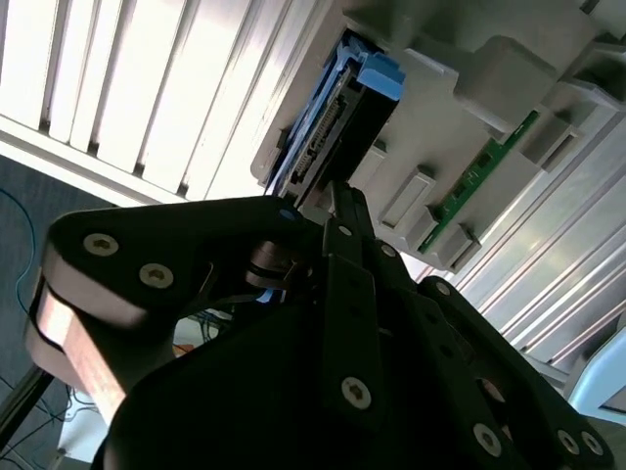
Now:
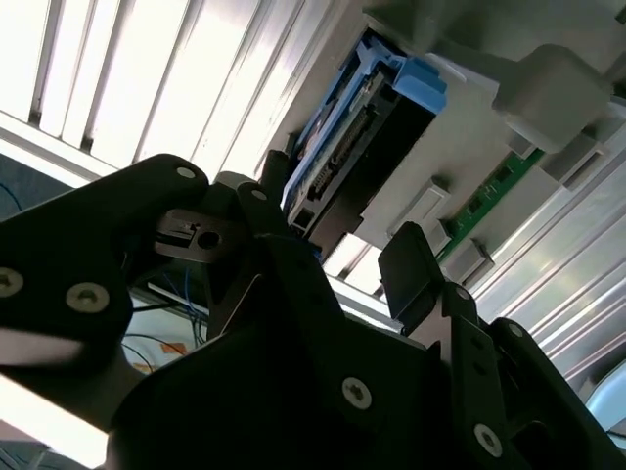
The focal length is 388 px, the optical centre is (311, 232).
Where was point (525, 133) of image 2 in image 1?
[484, 117]
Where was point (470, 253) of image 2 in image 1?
[458, 237]
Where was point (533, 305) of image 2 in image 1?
[524, 285]
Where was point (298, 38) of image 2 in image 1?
[286, 40]
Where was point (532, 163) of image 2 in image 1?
[509, 147]
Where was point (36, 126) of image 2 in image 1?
[46, 133]
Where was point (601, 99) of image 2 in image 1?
[546, 82]
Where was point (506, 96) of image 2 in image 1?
[462, 83]
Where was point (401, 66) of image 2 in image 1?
[364, 60]
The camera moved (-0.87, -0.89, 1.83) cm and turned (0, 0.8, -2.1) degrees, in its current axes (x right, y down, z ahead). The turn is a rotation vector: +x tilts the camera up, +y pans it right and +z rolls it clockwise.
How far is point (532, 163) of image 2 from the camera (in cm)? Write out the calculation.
Match in image 1: (509, 147)
Lens distortion: small
Without the rotation = (509, 147) rotated by (0, -0.8, 2.1) degrees = (505, 155)
Parallax in x = 505 − 532 = -27 px
Pixels from centre = 505 − 311 = 194 px
Depth = (focal length × move right − pixels from centre × move ahead) / parallax = (388 × (-0.87) − 194 × 1.83) / (-27) = (-337.56 − 355.02) / (-27) = -692.58 / (-27) = 25.7 cm
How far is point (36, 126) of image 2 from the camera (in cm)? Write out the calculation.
Match in image 1: (46, 133)
Lens distortion: small
Without the rotation = (46, 133) rotated by (0, -0.8, 2.1) degrees = (42, 122)
Parallax in x = 42 − 36 = 6 px, too small to triangulate
Estimated depth ≈ 29.5 cm
